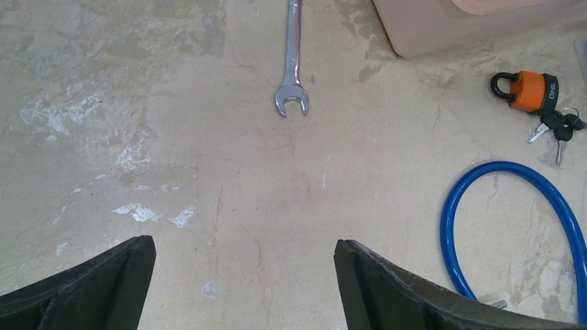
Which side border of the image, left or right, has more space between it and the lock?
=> Left
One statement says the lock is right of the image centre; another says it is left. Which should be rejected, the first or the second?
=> The second
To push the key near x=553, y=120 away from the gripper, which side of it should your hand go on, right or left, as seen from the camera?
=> Left
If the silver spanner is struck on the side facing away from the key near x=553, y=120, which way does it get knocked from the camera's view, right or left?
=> Right
